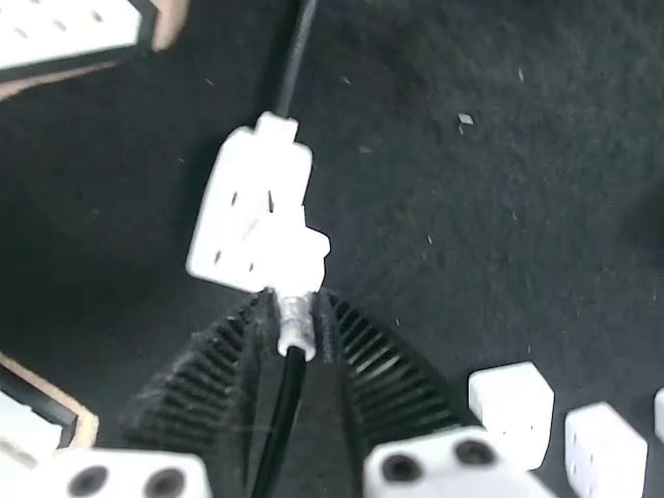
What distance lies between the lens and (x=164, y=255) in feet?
0.58

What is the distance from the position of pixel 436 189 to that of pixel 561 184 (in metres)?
0.05

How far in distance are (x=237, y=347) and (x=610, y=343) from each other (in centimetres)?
17.9

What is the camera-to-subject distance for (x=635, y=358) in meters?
0.21

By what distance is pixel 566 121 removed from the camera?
16.5cm

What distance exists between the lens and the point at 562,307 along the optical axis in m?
0.20

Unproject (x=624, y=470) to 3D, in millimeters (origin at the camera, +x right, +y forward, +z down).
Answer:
(128, 201, 97)

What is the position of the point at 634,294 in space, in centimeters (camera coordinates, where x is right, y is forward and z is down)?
(12.9, 19.7, 2.1)

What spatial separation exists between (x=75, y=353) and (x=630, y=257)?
8.91 inches

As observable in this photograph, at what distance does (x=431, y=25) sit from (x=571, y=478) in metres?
0.21

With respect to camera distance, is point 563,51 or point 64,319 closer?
point 563,51

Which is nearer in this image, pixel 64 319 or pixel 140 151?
pixel 140 151

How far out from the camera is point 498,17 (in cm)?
14.9

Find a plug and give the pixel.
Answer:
(299, 260)

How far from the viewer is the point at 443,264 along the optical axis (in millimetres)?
185

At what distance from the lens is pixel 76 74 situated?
149 mm

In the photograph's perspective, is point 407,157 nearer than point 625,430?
Yes

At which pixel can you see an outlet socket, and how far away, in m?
(244, 208), 0.152 m

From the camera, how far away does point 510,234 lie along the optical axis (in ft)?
0.60
